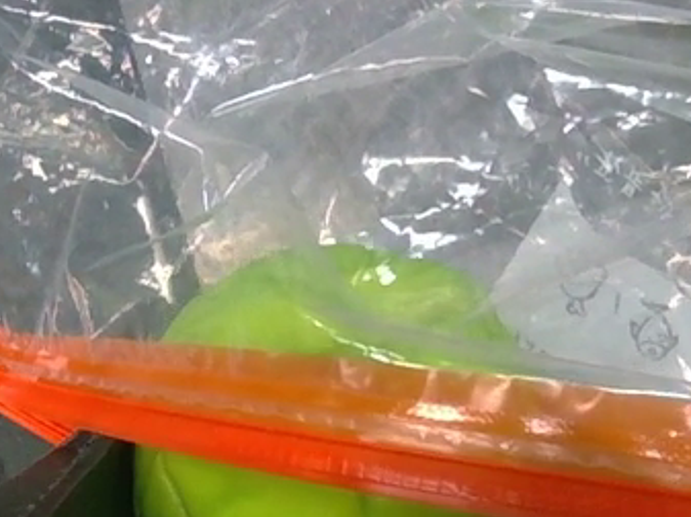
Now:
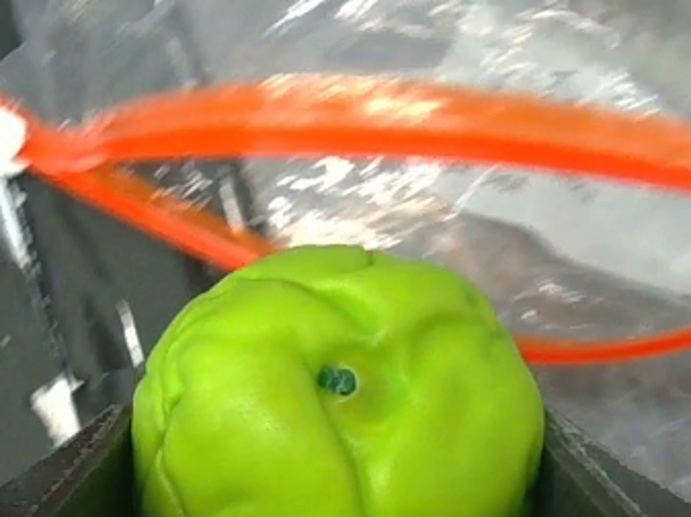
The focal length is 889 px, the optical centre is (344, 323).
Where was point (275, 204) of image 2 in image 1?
hidden
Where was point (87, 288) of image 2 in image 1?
out of view
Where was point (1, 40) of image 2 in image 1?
out of view
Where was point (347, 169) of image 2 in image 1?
hidden
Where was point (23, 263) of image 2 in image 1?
out of view
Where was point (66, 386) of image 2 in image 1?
out of view
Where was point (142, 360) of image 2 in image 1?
out of view
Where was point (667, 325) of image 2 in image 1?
out of view
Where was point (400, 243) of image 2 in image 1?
out of view
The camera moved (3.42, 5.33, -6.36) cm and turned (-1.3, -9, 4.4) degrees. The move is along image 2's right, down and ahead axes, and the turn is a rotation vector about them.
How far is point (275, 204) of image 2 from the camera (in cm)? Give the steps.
In image 1: hidden, so can't triangulate
Depth: about 24.2 cm
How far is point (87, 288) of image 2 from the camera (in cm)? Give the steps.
In image 1: out of view, so can't triangulate
Depth: about 24.4 cm
